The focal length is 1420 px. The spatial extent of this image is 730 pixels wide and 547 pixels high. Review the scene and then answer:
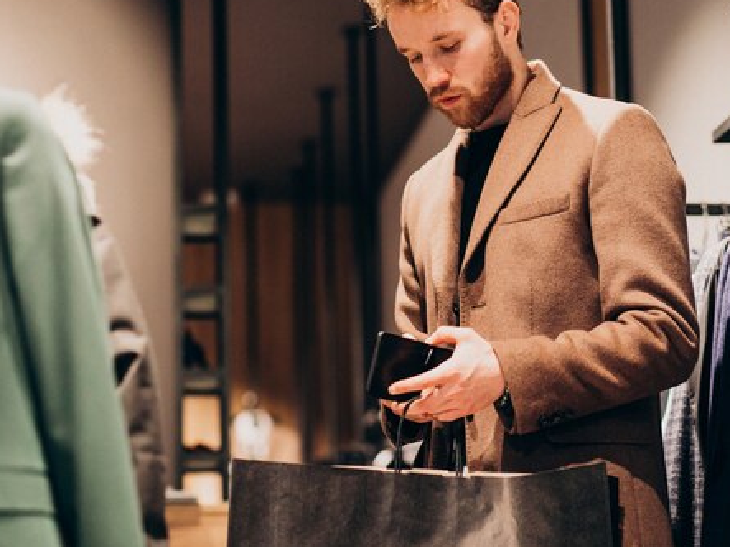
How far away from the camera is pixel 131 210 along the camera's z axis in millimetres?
4724

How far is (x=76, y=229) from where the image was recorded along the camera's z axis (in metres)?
1.45

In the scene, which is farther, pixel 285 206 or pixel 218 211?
pixel 285 206

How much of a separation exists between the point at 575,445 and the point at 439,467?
0.22 meters

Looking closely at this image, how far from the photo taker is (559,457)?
1.86 meters

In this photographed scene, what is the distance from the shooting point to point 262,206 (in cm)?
1163

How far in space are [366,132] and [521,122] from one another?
289 inches

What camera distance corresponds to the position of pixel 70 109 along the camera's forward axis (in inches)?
108

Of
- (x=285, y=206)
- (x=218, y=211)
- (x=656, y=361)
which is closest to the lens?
(x=656, y=361)

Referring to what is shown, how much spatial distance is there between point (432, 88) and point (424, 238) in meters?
0.23

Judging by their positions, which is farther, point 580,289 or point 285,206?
point 285,206

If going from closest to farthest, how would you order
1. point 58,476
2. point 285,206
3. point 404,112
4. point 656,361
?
1. point 58,476
2. point 656,361
3. point 404,112
4. point 285,206

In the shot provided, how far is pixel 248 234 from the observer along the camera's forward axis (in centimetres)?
1149

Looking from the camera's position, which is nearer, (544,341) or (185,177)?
(544,341)

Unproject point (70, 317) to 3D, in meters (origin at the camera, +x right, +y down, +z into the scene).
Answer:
(-0.29, 0.04, 1.41)

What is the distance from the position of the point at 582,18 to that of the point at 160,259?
1.77m

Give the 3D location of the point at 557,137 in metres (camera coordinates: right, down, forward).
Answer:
(0.27, -0.19, 1.97)

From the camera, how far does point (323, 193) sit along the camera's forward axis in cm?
1118

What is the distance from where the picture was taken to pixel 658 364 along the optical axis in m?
1.80

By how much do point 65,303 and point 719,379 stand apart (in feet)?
3.71

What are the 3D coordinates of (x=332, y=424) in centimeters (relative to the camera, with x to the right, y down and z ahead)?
(-25, 114, 1069)

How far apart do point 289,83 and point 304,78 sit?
0.12 m

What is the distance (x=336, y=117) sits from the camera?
9.26 metres
